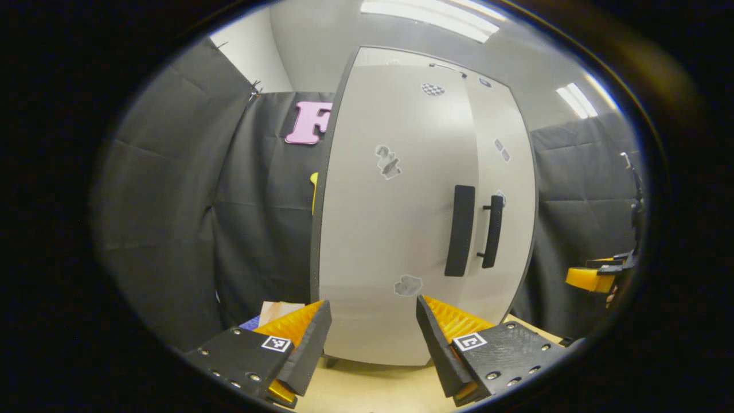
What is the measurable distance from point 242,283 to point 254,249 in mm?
244

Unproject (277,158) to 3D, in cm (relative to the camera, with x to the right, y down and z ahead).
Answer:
(-48.6, -30.2, 86.6)

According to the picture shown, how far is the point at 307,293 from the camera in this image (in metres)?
0.85

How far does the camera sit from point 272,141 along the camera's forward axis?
86.4 cm

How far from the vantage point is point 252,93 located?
0.85 m

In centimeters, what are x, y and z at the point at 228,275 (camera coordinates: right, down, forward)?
(-74.7, 41.1, 70.7)

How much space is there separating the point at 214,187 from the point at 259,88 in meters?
0.94

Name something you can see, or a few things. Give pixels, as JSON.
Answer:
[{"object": "light grey shoe cabinet", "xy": [395, 218]}, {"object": "black vertical handle", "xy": [460, 230]}]

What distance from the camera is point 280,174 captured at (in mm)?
864

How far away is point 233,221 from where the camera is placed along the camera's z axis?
2.474ft

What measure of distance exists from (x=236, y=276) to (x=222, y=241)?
220 millimetres

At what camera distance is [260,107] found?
0.86 m

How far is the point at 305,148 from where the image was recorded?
0.91m

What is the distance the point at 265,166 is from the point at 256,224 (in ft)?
1.15

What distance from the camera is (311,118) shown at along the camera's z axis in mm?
929
